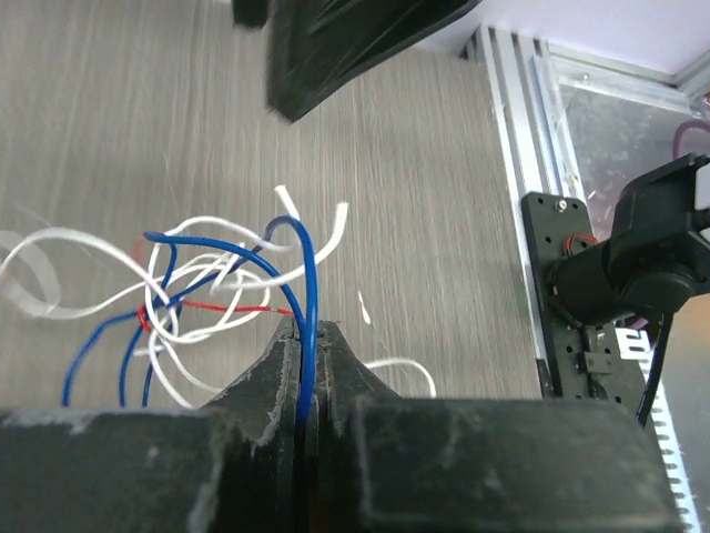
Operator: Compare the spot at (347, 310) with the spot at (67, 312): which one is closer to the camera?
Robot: The spot at (67, 312)
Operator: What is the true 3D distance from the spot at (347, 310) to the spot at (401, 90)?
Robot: 0.23 m
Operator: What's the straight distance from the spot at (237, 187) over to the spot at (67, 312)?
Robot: 0.15 m
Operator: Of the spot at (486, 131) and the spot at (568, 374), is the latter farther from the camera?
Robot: No
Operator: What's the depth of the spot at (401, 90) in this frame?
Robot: 0.47 m
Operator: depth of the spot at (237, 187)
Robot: 0.37 m
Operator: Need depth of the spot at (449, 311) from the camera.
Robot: 0.40 m
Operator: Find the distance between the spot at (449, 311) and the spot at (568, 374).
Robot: 0.11 m
